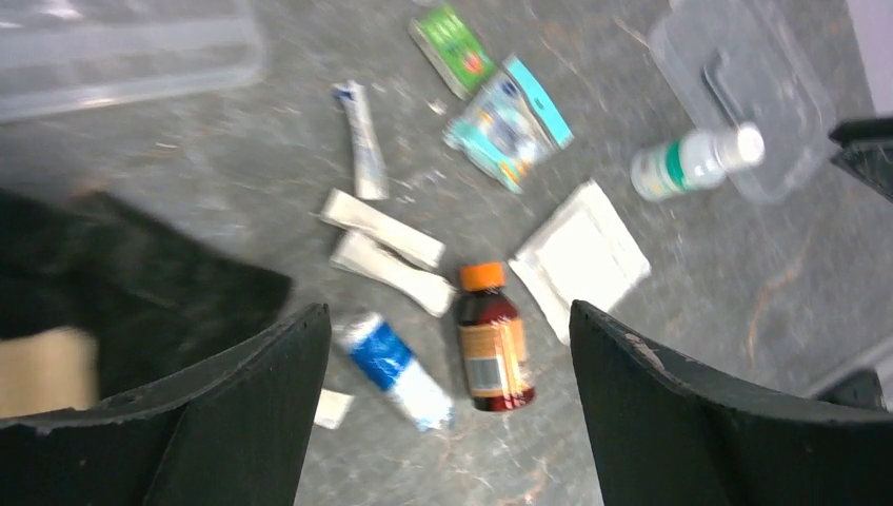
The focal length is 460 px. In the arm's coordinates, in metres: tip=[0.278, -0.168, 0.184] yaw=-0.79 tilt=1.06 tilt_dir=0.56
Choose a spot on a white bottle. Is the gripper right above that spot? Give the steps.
White bottle: pixel (680, 168)
Where the gripper would land: (361, 313)
Gap right in the picture ≈ 0.244 m
Gap up in the picture ≈ 0.113 m
Picture right, in the arm's axes = (cos(yaw), sin(yaw)) = (cos(-0.79), sin(-0.79)) = (0.704, -0.710)
Picture up, in the arm's axes = (-sin(yaw), cos(yaw)) = (0.710, 0.704)
Move = gap right × picture right + gap up × picture up = 0.244 × (0.704, -0.710) + 0.113 × (0.710, 0.704) = (0.252, -0.094) m
Goal = tip + move = (0.278, -0.168) + (0.252, -0.094) = (0.530, -0.262) m
Length of the move = √(0.252² + (-0.094)²) = 0.269 m
Lined up (within 0.02 m)? 0.269 ≥ 0.02, so no
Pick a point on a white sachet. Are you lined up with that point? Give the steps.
White sachet: pixel (581, 260)
Where the gripper would land: (361, 313)
Gap right in the picture ≈ 0.179 m
Gap up in the picture ≈ 0.041 m
Picture right, in the arm's axes = (cos(yaw), sin(yaw)) = (cos(-0.79), sin(-0.79)) = (0.704, -0.710)
Picture up, in the arm's axes = (-sin(yaw), cos(yaw)) = (0.710, 0.704)
Move = gap right × picture right + gap up × picture up = 0.179 × (0.704, -0.710) + 0.041 × (0.710, 0.704) = (0.155, -0.098) m
Goal = tip + move = (0.278, -0.168) + (0.155, -0.098) = (0.433, -0.266) m
Length of the move = √(0.155² + (-0.098)²) = 0.183 m
Lined up (within 0.02 m)? 0.183 ≥ 0.02, so no
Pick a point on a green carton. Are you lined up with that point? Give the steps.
Green carton: pixel (448, 42)
Where the gripper would land: (361, 313)
Gap right in the picture ≈ 0.058 m
Gap up in the picture ≈ 0.196 m
Picture right, in the arm's axes = (cos(yaw), sin(yaw)) = (cos(-0.79), sin(-0.79)) = (0.704, -0.710)
Picture up, in the arm's axes = (-sin(yaw), cos(yaw)) = (0.710, 0.704)
Move = gap right × picture right + gap up × picture up = 0.058 × (0.704, -0.710) + 0.196 × (0.710, 0.704) = (0.180, 0.097) m
Goal = tip + move = (0.278, -0.168) + (0.180, 0.097) = (0.458, -0.071) m
Length of the move = √(0.180² + 0.097²) = 0.204 m
Lined up (within 0.02 m)? 0.204 ≥ 0.02, so no
